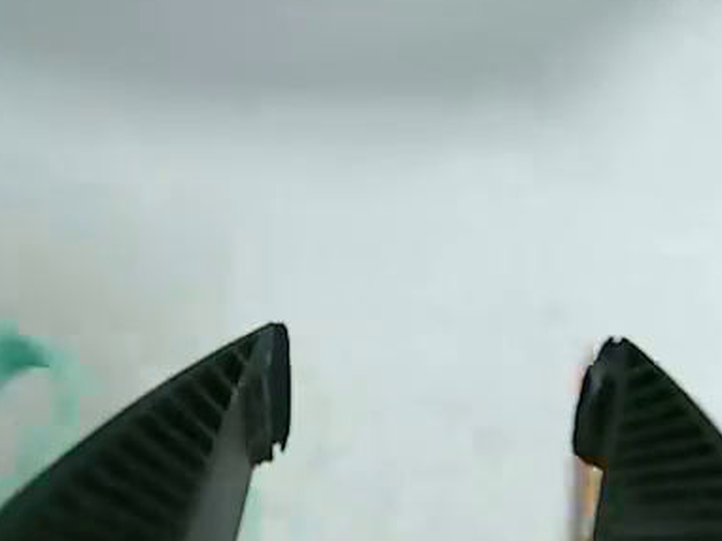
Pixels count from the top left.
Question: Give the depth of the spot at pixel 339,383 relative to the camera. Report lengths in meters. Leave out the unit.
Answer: 0.375

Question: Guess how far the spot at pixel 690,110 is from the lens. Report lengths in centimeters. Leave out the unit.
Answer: 41.5

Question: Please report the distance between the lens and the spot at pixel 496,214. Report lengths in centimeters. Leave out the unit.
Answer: 40.1

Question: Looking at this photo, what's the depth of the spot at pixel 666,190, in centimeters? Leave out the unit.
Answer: 40.0

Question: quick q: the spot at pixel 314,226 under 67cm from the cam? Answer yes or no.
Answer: Yes

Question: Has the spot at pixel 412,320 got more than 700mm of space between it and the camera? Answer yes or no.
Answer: No

